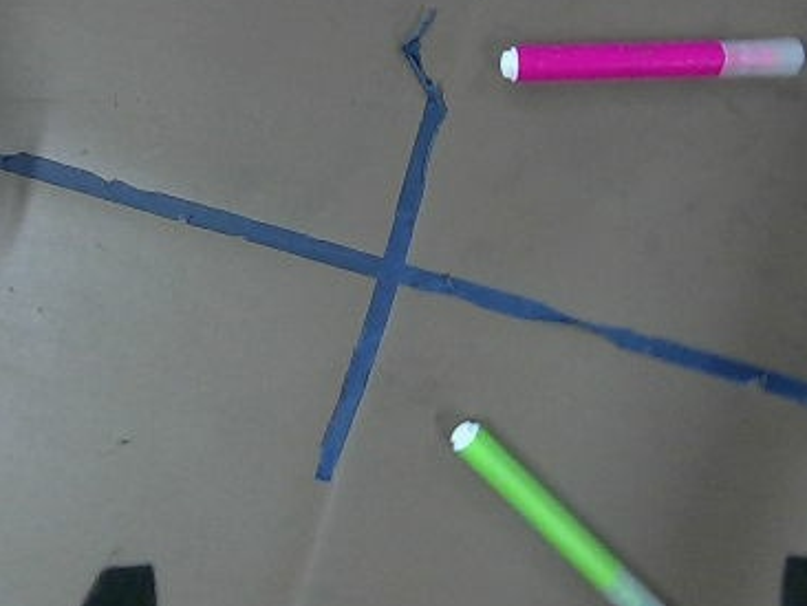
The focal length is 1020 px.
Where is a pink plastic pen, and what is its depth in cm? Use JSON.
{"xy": [777, 56], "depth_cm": 45.7}
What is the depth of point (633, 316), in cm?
47.0
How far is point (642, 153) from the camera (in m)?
0.466
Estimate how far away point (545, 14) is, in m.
0.461
